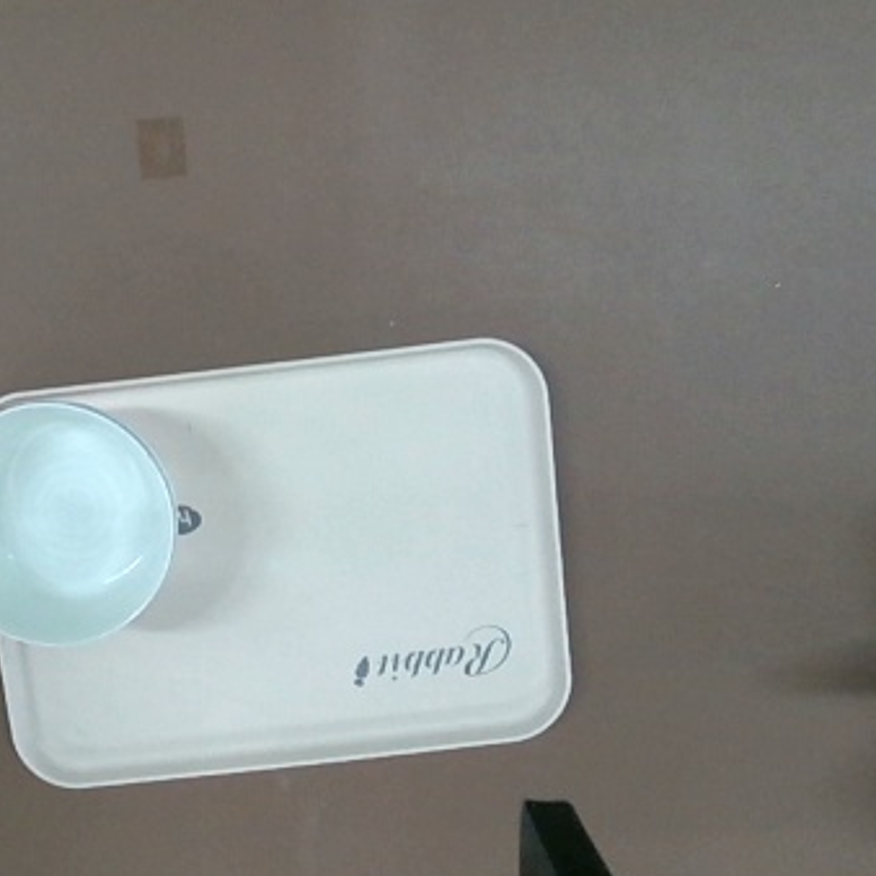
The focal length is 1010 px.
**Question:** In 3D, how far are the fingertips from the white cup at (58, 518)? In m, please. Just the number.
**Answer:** 0.375

